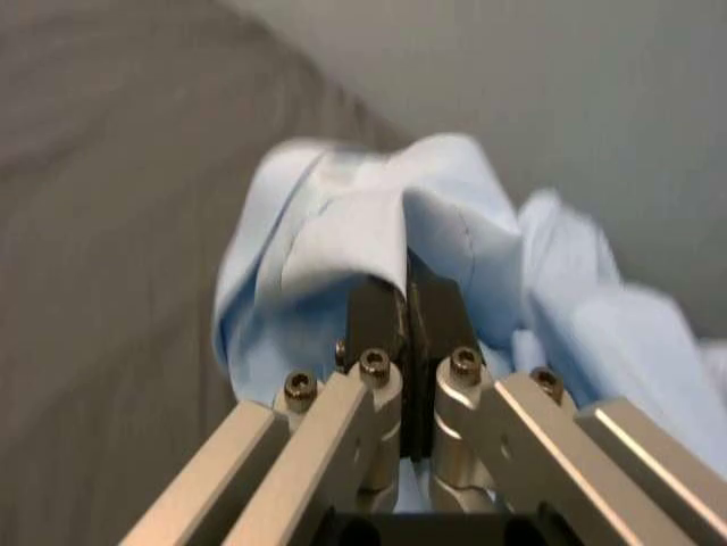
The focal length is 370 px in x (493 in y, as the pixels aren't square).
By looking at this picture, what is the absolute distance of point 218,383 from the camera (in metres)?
0.272

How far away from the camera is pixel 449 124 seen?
1.861ft

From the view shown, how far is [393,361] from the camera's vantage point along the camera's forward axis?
0.321 feet

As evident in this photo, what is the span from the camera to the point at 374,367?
92mm

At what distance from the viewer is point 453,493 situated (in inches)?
3.78
